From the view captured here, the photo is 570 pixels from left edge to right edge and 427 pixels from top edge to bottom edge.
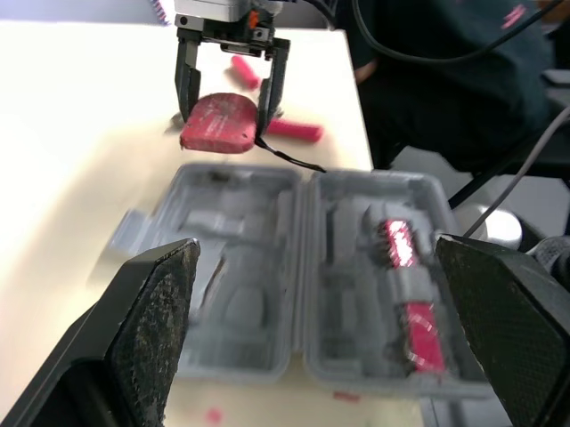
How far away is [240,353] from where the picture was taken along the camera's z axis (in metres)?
0.217

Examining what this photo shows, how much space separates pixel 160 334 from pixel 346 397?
16.5cm

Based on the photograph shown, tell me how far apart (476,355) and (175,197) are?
26.6 cm

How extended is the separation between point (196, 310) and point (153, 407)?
6.73 inches

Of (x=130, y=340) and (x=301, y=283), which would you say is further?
(x=301, y=283)

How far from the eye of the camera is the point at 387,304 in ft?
0.781

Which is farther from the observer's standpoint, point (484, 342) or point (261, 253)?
point (261, 253)

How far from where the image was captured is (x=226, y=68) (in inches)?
20.58

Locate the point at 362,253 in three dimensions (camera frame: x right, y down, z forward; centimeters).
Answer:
(5.6, 2.7, 26.5)

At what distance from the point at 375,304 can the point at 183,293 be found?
0.177m

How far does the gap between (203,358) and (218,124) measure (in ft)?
0.557

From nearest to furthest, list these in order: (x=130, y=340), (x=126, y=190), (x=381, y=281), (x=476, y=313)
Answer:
(x=130, y=340), (x=476, y=313), (x=381, y=281), (x=126, y=190)

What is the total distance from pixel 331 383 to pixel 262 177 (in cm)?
18.9

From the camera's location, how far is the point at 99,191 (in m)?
0.324

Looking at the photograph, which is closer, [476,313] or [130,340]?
[130,340]

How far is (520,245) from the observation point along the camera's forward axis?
392mm

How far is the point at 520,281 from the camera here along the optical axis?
68 millimetres

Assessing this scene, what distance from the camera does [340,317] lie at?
234 millimetres

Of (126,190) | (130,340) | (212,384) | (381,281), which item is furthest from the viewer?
(126,190)

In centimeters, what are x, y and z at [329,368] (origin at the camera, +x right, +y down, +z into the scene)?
(2.5, 8.9, 20.7)

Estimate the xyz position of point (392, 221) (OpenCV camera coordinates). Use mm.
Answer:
(86, 3, 286)

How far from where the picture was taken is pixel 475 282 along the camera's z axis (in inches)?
3.28

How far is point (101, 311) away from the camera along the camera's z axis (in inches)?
2.46
